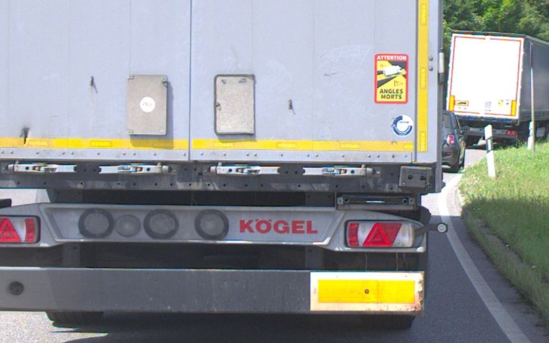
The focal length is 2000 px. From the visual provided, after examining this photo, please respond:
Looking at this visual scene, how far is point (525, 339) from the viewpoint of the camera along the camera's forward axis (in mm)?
12695

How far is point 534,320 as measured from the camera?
45.4 feet

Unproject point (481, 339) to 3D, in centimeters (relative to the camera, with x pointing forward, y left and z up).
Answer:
(1264, -130, -105)

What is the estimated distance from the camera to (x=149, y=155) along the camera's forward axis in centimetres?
1008

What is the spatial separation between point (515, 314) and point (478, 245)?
7.03m

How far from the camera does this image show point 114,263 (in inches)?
427

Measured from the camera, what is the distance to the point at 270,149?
395 inches

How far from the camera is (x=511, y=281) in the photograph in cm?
1674

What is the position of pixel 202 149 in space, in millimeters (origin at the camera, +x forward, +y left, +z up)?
(10084, 362, 111)

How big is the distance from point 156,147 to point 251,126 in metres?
0.56

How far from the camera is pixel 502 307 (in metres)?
14.6

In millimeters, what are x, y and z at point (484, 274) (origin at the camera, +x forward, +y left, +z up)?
(17411, -1822, -891)

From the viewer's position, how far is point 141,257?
10717mm

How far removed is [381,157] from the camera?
1001 cm

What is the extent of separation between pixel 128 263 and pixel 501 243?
28.8ft
